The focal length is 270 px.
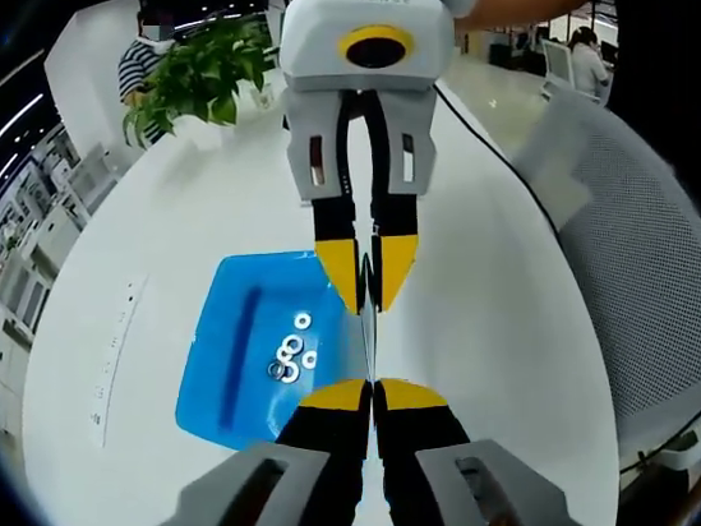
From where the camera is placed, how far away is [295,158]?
0.133 metres

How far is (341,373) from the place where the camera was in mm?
214

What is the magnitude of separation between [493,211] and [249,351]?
31.6cm

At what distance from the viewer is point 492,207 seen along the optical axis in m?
0.299

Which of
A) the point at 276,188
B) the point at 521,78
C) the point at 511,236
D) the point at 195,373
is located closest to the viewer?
the point at 195,373

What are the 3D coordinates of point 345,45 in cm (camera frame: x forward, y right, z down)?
(7.4, -0.4, -7.8)

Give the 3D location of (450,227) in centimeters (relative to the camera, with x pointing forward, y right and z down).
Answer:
(29.0, 11.3, -4.0)

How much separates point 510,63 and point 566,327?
555.8cm

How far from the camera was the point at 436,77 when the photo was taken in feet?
0.324

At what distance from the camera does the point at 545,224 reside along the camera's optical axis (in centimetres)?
26.8

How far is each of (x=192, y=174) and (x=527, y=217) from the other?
65.1cm

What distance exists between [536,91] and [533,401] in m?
4.643

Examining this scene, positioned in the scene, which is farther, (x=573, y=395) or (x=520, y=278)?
(x=520, y=278)

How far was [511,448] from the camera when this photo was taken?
5.65 inches

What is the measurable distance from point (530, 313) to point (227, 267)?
29.3 cm

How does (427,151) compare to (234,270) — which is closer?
(427,151)

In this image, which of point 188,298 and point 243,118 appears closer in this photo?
point 188,298

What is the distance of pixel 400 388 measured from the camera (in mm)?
97

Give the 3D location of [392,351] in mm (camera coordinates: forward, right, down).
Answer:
(218, 35, 75)

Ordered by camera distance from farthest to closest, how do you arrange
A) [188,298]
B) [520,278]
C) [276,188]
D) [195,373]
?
1. [276,188]
2. [188,298]
3. [520,278]
4. [195,373]

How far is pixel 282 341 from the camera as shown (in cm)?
23.8

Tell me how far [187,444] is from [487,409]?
27.6 centimetres

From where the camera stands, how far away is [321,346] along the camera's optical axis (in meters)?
0.218
